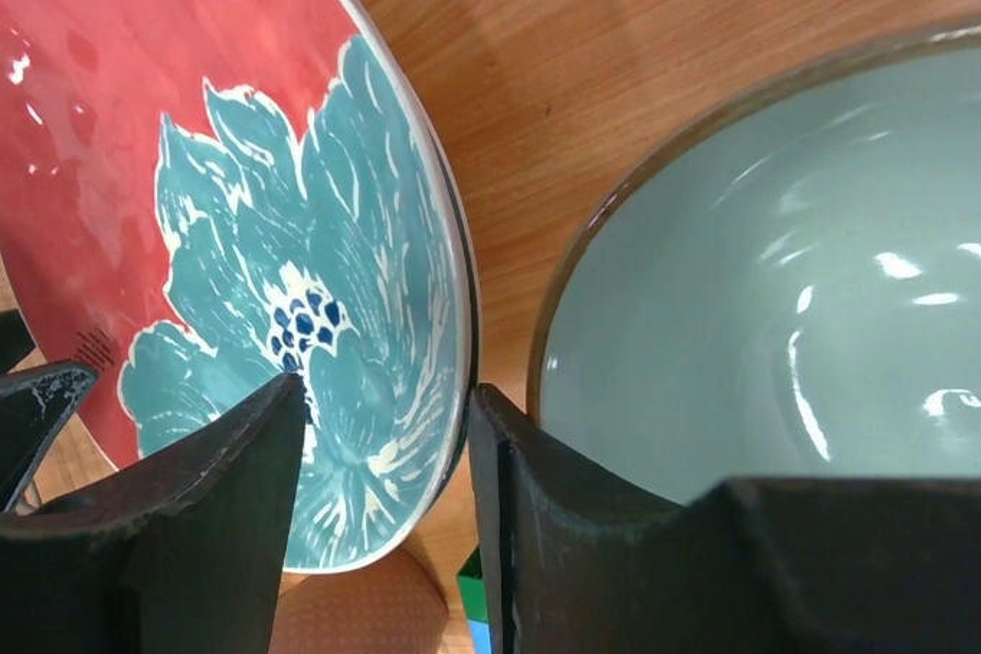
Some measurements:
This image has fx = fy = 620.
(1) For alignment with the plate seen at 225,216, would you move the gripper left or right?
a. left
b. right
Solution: a
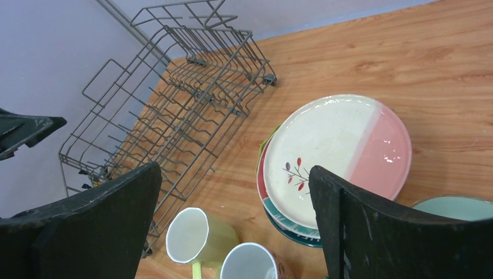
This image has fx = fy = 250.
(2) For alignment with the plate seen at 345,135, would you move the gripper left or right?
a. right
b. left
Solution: a
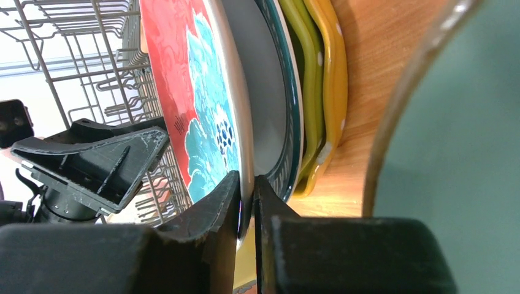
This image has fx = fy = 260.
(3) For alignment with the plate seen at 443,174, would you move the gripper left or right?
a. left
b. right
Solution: b
